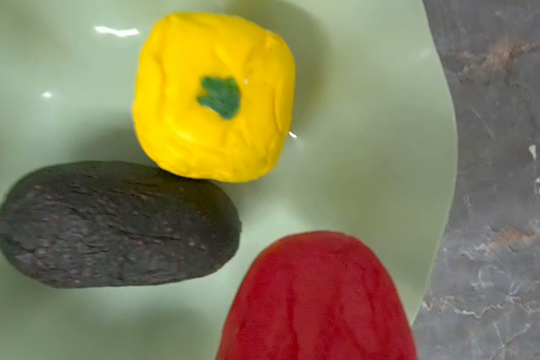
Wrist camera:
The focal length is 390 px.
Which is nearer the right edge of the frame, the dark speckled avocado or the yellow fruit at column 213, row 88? the yellow fruit
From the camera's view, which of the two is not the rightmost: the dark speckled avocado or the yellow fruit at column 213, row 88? the dark speckled avocado
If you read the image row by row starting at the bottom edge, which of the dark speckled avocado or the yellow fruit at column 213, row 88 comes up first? the dark speckled avocado
